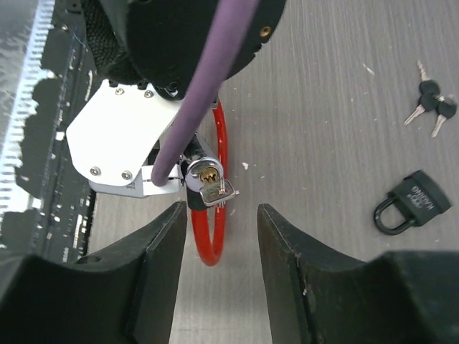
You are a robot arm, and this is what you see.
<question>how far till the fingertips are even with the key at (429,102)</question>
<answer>Approximately 25.1 cm</answer>
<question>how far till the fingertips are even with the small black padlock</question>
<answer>Approximately 11.5 cm</answer>
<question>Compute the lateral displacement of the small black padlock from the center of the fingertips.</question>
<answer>23.7 cm right</answer>
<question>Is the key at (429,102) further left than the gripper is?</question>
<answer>No</answer>
